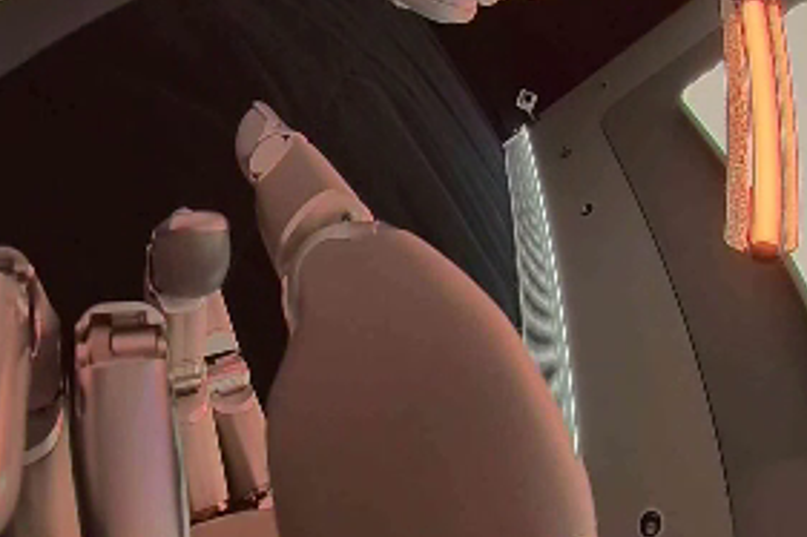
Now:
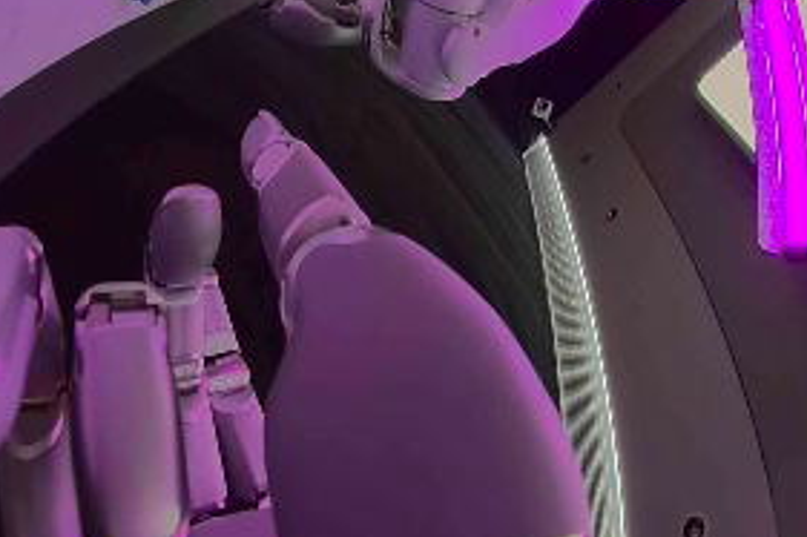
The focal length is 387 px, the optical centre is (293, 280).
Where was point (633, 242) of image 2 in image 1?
[606, 240]
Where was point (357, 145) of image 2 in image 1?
[334, 114]
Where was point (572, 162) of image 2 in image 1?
[552, 155]
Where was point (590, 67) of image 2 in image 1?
[576, 65]
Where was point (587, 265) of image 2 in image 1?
[559, 257]
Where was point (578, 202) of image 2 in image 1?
[555, 195]
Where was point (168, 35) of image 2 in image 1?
out of view
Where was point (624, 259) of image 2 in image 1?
[597, 255]
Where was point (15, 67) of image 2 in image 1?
out of view
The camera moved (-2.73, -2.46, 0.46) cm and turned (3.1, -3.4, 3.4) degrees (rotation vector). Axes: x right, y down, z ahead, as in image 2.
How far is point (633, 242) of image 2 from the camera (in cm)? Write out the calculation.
Match in image 1: (606, 240)
Lens distortion: too large to triangulate
Depth by eye ≈ 147.1 cm
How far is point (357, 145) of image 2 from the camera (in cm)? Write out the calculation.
Match in image 1: (334, 114)
Lens distortion: too large to triangulate
Depth by eye ≈ 130.2 cm
